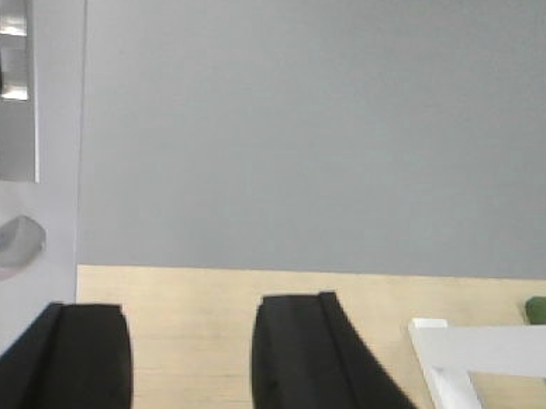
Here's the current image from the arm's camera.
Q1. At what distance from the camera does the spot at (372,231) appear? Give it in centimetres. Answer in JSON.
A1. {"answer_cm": 160}

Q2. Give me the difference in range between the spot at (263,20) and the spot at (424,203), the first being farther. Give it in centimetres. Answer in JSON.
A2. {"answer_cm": 46}

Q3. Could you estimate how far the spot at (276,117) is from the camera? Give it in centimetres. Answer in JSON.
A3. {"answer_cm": 183}

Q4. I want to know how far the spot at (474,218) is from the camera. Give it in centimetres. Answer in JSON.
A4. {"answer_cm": 170}

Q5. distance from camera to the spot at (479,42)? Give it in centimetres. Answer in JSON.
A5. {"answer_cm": 230}

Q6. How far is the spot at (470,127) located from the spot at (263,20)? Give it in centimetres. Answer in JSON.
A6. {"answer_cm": 69}

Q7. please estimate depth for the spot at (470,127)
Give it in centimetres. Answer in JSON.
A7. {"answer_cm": 197}

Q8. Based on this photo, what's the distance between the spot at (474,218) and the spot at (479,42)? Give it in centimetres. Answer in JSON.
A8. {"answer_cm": 83}

